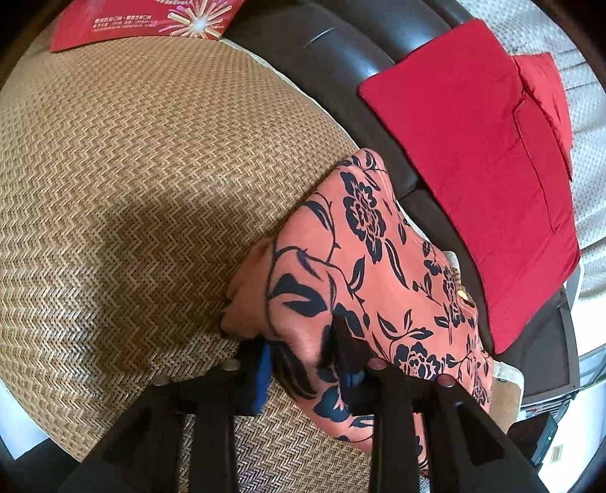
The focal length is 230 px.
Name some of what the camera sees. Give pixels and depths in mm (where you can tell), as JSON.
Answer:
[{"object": "folded red garment", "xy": [488, 159], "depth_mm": 351}, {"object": "woven straw mat", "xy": [144, 182]}]

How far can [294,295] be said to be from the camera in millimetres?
102

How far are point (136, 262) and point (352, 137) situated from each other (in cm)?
39.8

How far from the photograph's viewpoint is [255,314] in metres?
0.097

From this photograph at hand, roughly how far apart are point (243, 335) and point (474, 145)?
535mm

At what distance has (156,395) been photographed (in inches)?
2.36

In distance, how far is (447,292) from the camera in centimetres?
24.1

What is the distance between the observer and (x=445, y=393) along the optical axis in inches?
2.42

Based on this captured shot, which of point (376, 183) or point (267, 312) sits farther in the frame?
point (376, 183)

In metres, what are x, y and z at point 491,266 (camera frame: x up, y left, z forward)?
(-0.016, -0.461, 0.431)

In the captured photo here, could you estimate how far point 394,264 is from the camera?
0.642 ft

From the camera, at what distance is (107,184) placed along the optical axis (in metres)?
0.092

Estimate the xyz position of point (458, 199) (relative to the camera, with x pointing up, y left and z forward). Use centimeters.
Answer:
(12.5, -32.4, 39.2)

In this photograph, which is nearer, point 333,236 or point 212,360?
point 212,360

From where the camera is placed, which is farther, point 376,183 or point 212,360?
point 376,183

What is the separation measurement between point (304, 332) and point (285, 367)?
25 millimetres

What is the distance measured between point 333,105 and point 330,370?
41.2cm

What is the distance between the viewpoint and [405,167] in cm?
38.9
